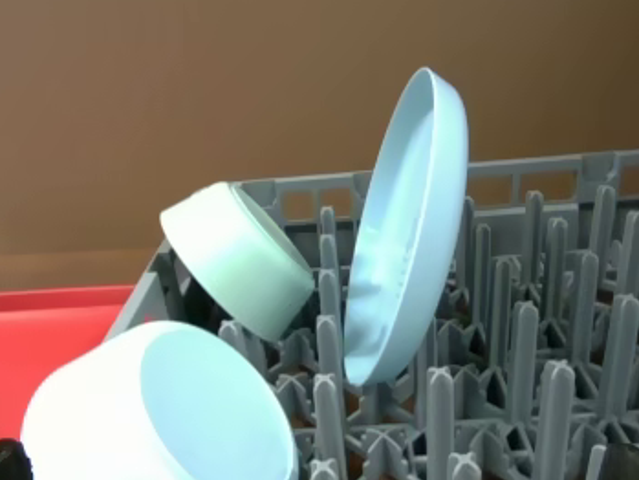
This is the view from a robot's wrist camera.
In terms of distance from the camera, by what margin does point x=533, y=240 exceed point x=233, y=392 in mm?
From the camera, point x=533, y=240 is more distant than point x=233, y=392 by 228 mm.
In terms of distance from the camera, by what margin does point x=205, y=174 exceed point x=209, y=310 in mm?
From the camera, point x=205, y=174 is more distant than point x=209, y=310 by 200 mm.
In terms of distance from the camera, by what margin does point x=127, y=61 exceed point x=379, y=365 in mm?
From the camera, point x=127, y=61 is more distant than point x=379, y=365 by 293 mm.
